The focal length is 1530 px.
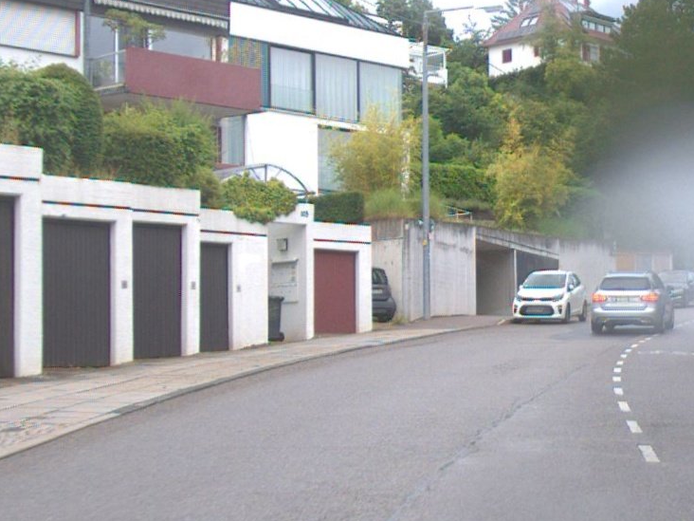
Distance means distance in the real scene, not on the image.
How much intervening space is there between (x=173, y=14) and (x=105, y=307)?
69.5 ft

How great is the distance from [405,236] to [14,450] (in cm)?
3170

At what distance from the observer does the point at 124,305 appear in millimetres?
24430

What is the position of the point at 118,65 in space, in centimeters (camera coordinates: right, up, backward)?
(-615, 511, -4333)

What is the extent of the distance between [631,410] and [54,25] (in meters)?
29.3

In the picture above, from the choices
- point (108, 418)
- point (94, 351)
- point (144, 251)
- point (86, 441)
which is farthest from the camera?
point (144, 251)

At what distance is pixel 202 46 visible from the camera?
46093 millimetres

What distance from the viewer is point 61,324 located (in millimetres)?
23943

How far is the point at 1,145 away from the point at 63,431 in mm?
7729

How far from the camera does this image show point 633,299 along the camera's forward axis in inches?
1405

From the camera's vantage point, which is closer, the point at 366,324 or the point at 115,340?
the point at 115,340

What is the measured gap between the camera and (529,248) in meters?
56.2

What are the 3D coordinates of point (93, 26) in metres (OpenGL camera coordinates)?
(-6.73, 6.01, -42.60)

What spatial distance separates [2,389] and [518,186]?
46.0 m

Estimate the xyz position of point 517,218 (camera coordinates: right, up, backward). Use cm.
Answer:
(699, 164, -6297)

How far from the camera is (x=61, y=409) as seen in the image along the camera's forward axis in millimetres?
15960

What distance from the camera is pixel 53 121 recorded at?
82.6 ft

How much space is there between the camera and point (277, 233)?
3594cm

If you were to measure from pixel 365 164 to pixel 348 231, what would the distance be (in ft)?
28.4

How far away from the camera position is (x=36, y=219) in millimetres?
20872

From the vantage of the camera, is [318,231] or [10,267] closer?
[10,267]

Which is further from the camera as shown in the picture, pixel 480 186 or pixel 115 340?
pixel 480 186

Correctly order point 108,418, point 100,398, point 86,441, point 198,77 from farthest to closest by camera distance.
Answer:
1. point 198,77
2. point 100,398
3. point 108,418
4. point 86,441
